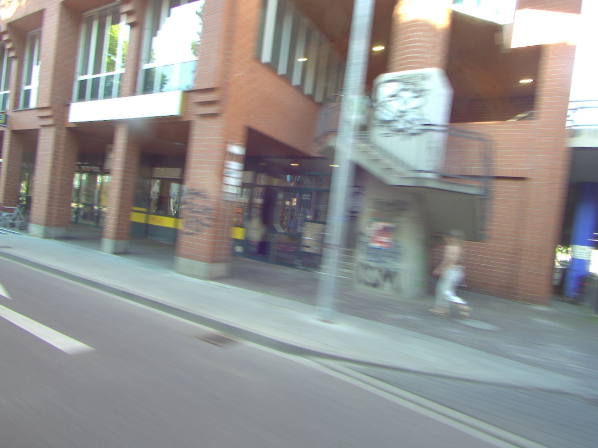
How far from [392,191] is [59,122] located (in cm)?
1103

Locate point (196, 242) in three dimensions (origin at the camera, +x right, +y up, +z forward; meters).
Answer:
(-2.36, -0.41, 8.48)

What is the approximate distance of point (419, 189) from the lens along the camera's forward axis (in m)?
7.75

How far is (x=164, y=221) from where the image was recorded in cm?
1546

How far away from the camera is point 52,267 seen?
7854 mm

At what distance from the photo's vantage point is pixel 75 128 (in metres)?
12.1

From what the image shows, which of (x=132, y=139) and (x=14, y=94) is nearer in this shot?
(x=132, y=139)

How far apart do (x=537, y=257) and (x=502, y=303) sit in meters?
1.72

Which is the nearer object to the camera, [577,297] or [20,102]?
[577,297]

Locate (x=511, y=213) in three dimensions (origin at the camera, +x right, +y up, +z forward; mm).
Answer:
(6371, 307, 11112)

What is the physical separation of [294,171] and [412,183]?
8.12 m

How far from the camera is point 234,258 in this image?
1283cm

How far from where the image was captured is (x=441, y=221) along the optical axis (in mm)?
8784

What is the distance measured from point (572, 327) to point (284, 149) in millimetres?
8440

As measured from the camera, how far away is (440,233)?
925 centimetres

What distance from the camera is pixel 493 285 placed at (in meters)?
11.2

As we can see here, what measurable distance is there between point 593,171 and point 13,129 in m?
21.0

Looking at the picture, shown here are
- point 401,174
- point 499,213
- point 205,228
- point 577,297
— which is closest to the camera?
point 401,174

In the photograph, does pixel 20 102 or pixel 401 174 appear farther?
pixel 20 102

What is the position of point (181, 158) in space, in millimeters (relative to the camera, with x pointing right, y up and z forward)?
(-4781, 2585, 15093)

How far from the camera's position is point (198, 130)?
8709mm

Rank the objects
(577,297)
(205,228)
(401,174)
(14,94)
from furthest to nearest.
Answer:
(14,94)
(577,297)
(205,228)
(401,174)

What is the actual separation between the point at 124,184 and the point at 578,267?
15.4m
